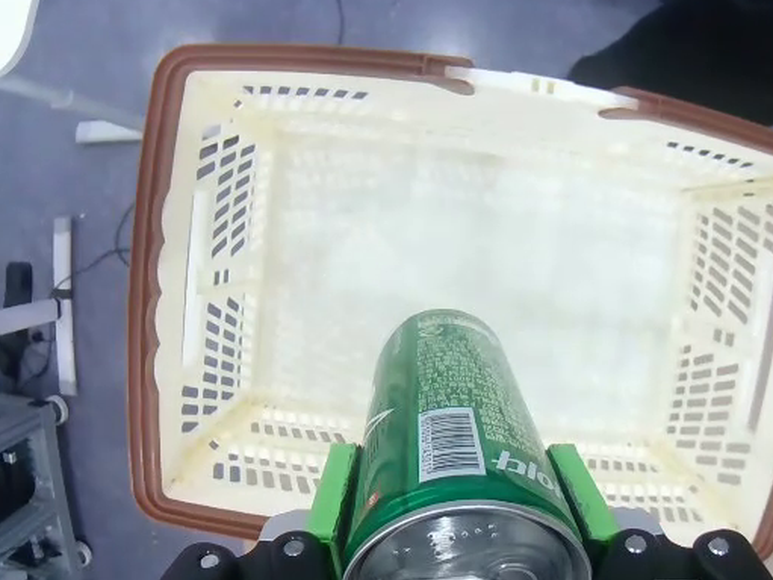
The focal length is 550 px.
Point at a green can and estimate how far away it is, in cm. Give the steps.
Pixel: (457, 452)
Edges: (357, 483), (558, 483)
Apparent span = 558 − 357 = 201 px
Real span ≈ 4.4 cm
Depth = focal length × real span / apparent span = 550 × 4.4 / 201 = 12.0 cm
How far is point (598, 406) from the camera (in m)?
0.466
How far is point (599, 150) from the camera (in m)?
0.349
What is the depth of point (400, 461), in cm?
11.4
